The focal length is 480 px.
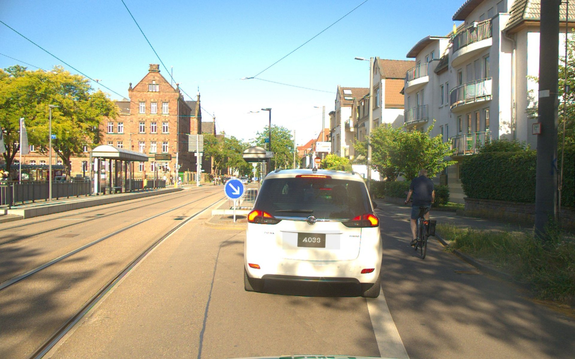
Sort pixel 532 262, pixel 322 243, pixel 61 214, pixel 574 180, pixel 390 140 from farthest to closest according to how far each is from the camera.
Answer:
pixel 390 140
pixel 61 214
pixel 574 180
pixel 532 262
pixel 322 243

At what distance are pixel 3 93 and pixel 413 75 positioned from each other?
1647 inches

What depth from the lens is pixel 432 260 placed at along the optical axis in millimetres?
9689

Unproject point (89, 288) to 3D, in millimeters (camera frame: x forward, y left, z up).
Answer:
(6739, 2831, -1489)

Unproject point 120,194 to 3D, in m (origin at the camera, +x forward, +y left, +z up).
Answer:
(33.39, 11.85, -1.18)

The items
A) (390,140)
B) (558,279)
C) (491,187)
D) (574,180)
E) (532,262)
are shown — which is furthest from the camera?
(390,140)

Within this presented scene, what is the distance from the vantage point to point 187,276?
7.53 m

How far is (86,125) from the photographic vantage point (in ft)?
174

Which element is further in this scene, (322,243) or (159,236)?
(159,236)

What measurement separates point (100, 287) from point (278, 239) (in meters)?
2.77

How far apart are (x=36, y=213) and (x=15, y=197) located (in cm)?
97

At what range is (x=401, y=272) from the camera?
826 centimetres

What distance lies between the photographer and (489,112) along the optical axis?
2591 cm

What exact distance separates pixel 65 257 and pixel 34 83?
48232mm

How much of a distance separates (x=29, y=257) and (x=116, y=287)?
3541mm

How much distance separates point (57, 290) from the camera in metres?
6.64

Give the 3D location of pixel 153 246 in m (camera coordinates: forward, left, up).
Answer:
(10.92, 3.14, -1.50)

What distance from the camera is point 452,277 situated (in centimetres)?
792

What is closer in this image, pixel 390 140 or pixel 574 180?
pixel 574 180

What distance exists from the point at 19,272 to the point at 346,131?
61.0m

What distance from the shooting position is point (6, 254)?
9.62 metres

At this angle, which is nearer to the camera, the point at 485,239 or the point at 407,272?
the point at 407,272

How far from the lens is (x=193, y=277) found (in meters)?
7.40
